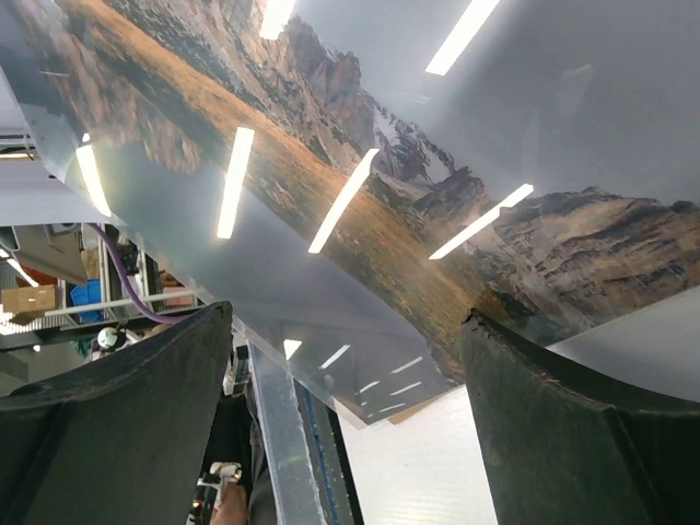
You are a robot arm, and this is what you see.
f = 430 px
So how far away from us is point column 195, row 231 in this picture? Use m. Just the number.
0.239
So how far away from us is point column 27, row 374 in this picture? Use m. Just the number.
4.002
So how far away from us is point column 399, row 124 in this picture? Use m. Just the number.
0.137
